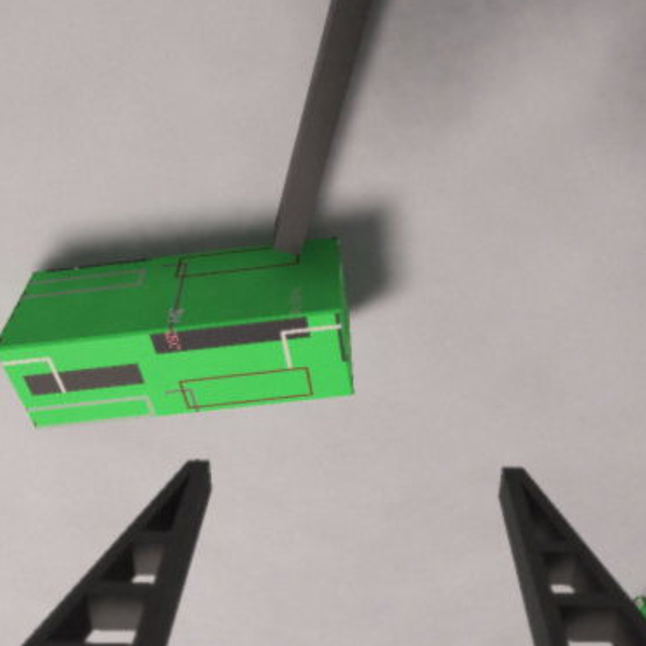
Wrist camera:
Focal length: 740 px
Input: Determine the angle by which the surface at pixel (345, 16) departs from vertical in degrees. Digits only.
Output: 90
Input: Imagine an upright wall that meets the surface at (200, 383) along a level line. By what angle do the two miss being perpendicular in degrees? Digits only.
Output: 0
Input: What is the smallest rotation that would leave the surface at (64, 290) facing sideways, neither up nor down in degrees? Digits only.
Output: 0
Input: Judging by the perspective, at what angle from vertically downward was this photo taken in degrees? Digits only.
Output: 38
